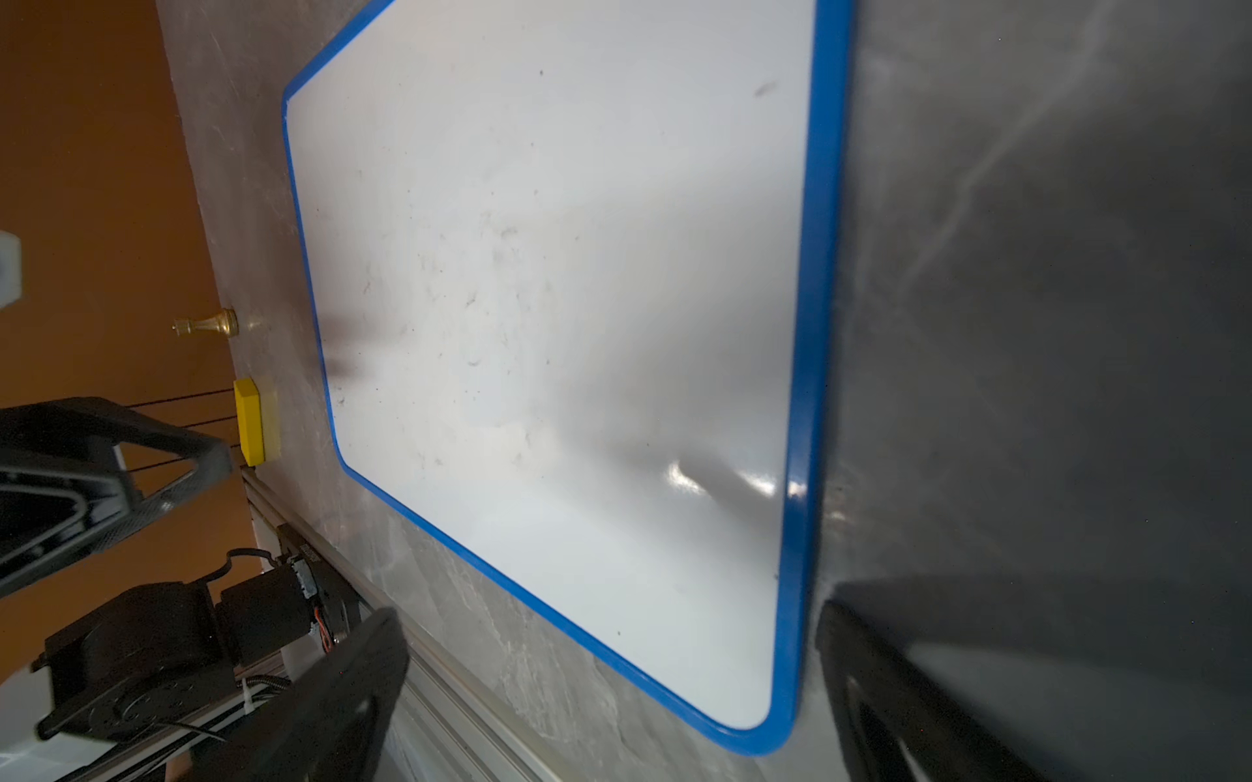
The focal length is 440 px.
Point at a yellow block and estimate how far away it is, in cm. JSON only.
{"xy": [245, 389], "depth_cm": 45.4}
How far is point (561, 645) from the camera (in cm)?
16.9
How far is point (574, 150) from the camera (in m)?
0.120
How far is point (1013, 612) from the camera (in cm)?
7.6
